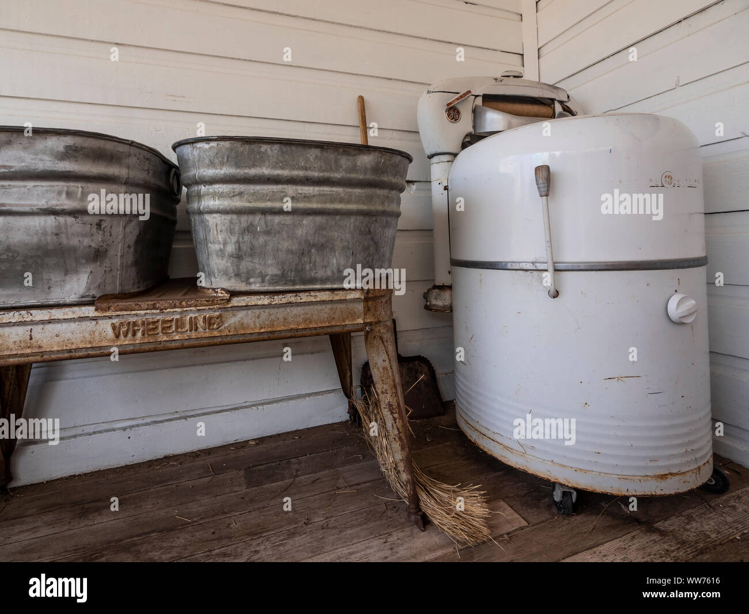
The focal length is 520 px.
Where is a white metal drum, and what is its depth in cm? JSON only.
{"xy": [605, 312], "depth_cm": 114.3}
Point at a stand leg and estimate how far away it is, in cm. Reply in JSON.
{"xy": [392, 406], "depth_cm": 116.5}
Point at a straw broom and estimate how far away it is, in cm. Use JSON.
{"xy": [430, 487], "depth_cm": 126.3}
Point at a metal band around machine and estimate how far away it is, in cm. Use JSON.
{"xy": [585, 264], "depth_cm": 114.6}
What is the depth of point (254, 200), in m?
1.010
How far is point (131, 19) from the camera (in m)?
1.436
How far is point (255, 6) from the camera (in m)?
1.557
